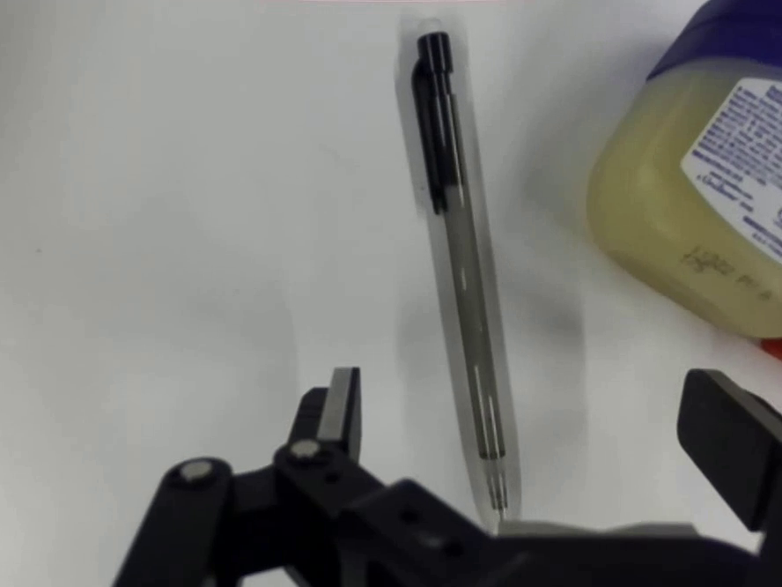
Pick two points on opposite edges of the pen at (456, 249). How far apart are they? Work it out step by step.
Physical size ≈ 14.0 cm
Opposite edges: (427, 34), (493, 509)
Size in pixels = √((493 − 427)² + (509 − 34)²) = 480 px
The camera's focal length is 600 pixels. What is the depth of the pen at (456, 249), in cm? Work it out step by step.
Distance from the camera = focal length × physical size ÷ size in pixels = 600 × 14.0 ÷ 480 = 17.5 cm
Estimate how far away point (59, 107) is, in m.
0.16
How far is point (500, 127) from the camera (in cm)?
17.0
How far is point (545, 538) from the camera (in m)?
0.09
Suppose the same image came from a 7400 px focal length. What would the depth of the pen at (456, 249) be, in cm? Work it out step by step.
Distance from the camera = focal length × physical size ÷ size in pixels = 7400 × 14.0 ÷ 480 = 215.8 cm
